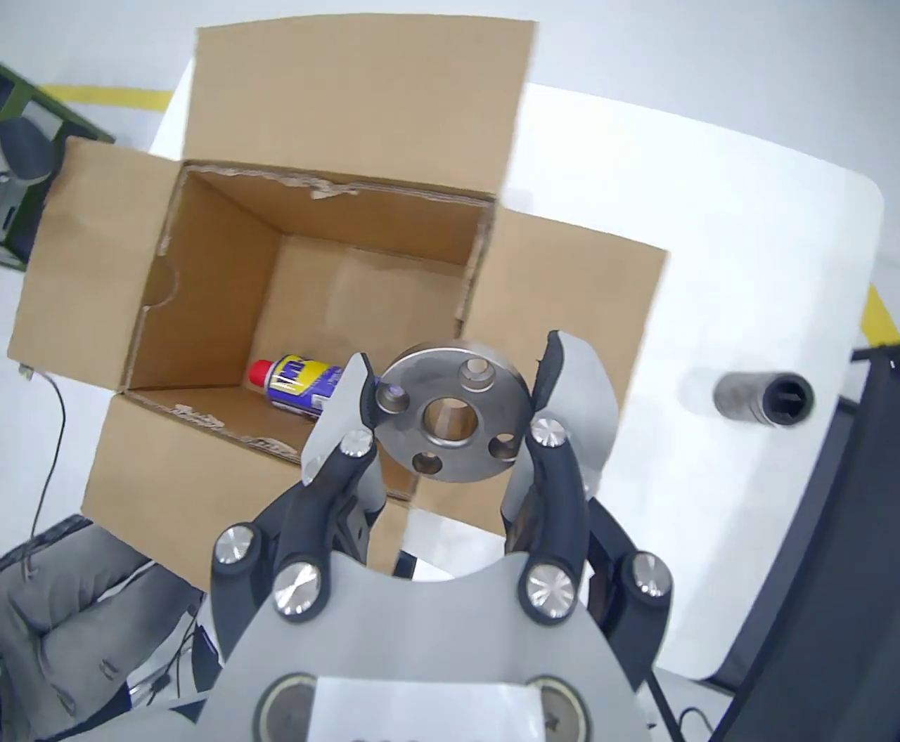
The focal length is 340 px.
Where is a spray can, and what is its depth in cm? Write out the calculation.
Location: (303, 383)
Edge pixels: (282, 409), (300, 357)
Apparent span = √((300 − 282)² + (409 − 357)²) = 55 px
Physical span ≈ 6.2 cm
Depth = focal length × physical span ÷ apparent span = 340 × 6.2 ÷ 55 = 38.3 cm
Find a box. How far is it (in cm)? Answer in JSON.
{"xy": [351, 91], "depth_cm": 25.1}
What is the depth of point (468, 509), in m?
0.239
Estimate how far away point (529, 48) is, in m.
0.221
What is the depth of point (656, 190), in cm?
37.5
